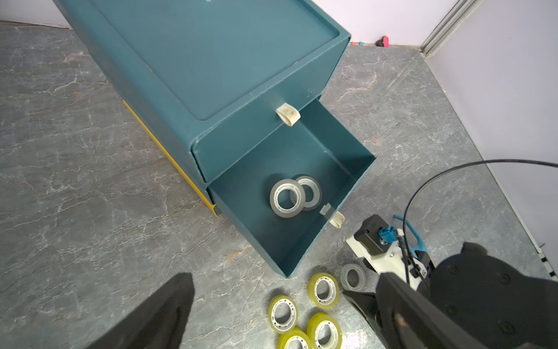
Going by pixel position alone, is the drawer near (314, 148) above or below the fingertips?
above
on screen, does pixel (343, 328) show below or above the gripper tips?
below
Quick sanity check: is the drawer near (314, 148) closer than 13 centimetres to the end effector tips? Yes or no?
no
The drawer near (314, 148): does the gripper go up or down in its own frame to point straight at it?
down
